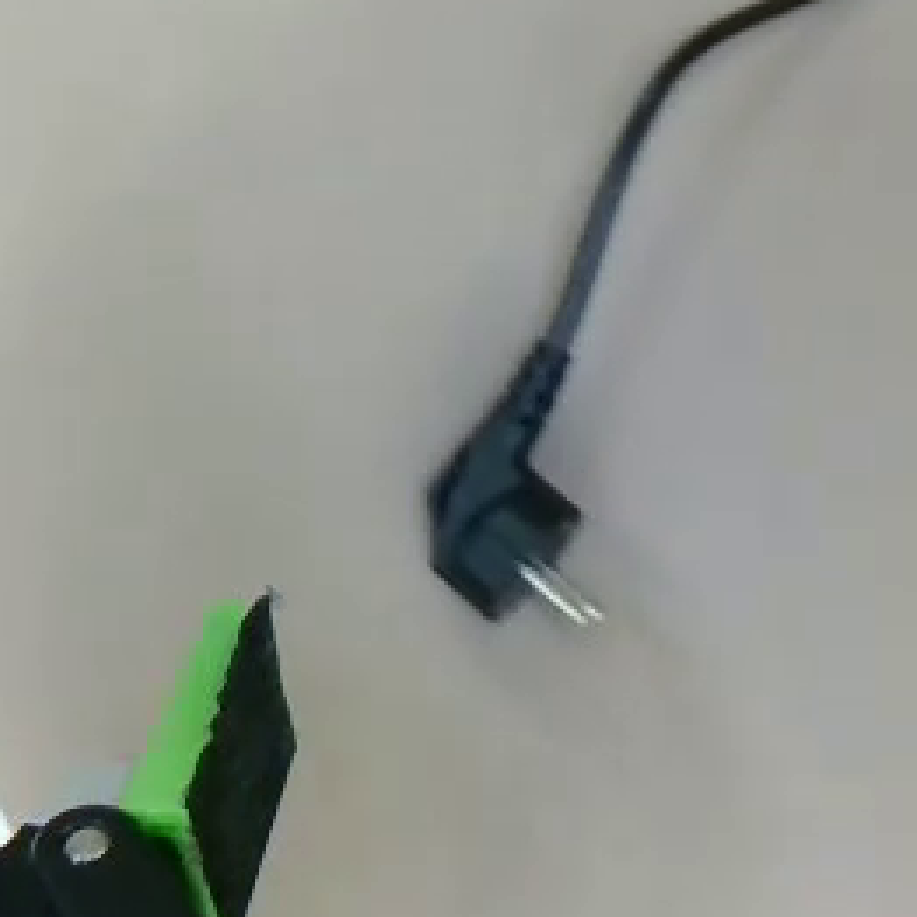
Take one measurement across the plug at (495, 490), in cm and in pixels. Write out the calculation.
True size: about 3.1 cm
Endpoints: (427, 499), (552, 484)
Size in pixels = sqrt((552 - 427)^2 + (499 - 484)^2) = 126 px
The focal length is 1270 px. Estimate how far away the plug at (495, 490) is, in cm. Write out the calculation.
Depth = focal length * true size / size in pixels = 1270 * 3.1 / 126 = 31.2 cm
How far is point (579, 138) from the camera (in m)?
0.362
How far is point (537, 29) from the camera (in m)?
0.369
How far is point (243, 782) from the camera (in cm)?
11.7
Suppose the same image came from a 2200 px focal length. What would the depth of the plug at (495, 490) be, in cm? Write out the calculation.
Depth = focal length * true size / size in pixels = 2200 * 3.1 / 126 = 54.1 cm
